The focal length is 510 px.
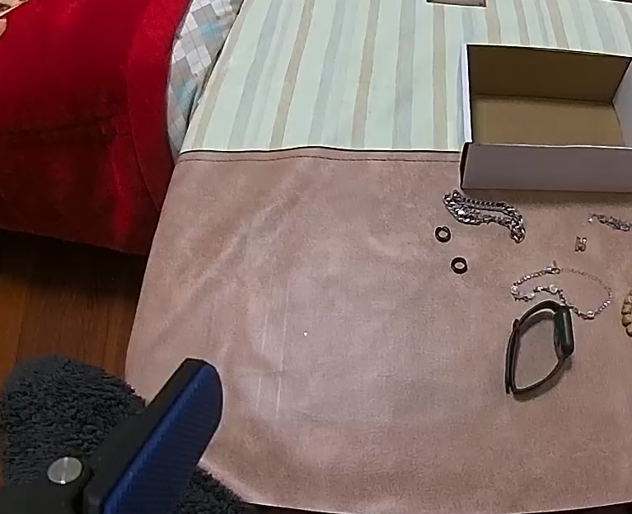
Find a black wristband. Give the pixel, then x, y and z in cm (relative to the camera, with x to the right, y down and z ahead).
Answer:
[539,346], at (17.8, 7.6, 37.8)

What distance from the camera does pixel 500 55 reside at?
0.440 meters

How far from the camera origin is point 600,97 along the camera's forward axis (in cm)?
45.8

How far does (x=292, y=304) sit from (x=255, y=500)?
0.168 m

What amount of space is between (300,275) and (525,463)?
0.796 ft

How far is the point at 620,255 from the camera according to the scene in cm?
39.4

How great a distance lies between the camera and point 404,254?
0.432 metres

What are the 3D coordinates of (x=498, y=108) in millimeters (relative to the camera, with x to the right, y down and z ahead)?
(184, -153, 479)

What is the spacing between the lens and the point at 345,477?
36.5 cm

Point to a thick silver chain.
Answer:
(484, 213)

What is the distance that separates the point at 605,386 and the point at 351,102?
0.368 metres

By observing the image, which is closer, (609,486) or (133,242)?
(609,486)

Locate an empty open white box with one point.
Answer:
(559, 116)

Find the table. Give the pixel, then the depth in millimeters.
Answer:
(339, 313), 420 millimeters

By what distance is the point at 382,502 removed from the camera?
0.352 metres

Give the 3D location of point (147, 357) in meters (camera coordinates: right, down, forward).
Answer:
(-0.154, 0.090, 0.432)

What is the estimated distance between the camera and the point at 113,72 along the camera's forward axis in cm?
53.4

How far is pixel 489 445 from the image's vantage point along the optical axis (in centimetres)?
35.5

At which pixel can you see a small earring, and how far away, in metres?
[581,241], 0.405 metres

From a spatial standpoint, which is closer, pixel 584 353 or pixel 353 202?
pixel 584 353

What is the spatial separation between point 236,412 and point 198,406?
0.309 m

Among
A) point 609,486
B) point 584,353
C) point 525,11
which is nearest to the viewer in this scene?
point 609,486
